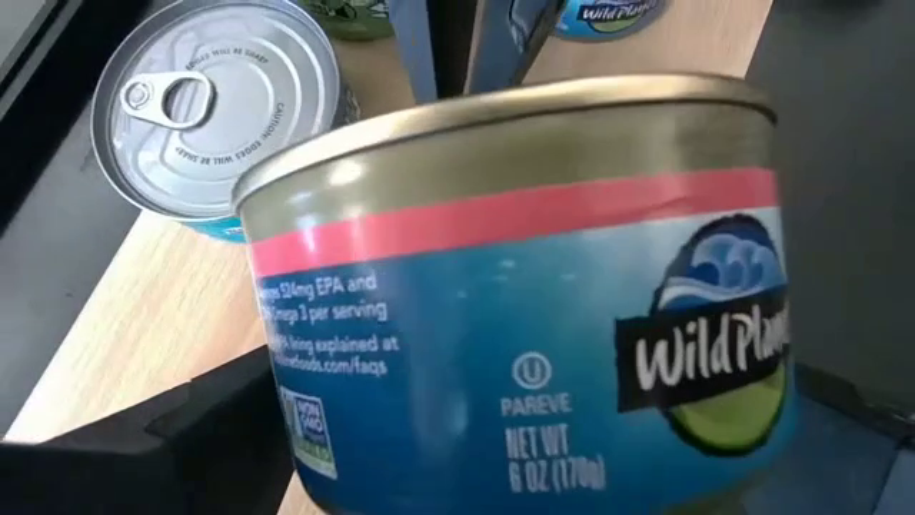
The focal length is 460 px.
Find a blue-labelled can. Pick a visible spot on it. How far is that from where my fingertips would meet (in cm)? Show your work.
Where the fingertips would meet: at (504, 342), depth ≈ 11.0 cm
Blue-labelled can: at (529, 344), depth ≈ 5.2 cm
Forward = object depth - fingertip depth = 5.2 - 11.0 = -5.8 cm
Right of the fingertips ≈ -0.2 cm
Down from the fingertips ≈ -1.0 cm
Distance = sqrt(forward^2 + right^2 + down^2) = sqrt((-5.8)^2 + (-0.2)^2 + (-1.0)^2) = 5.9 cm
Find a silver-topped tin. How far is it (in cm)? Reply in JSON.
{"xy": [215, 116], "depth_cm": 15.4}
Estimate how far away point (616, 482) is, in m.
0.053
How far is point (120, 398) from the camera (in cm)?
16.9
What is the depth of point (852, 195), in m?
0.202
